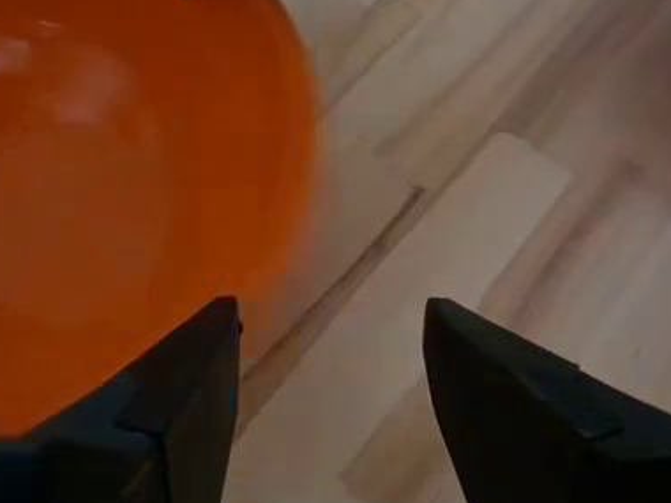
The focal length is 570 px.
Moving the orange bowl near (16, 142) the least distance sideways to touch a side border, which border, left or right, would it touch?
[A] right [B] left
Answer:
[B] left
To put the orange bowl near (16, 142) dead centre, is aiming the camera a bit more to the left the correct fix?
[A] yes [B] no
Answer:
[A] yes
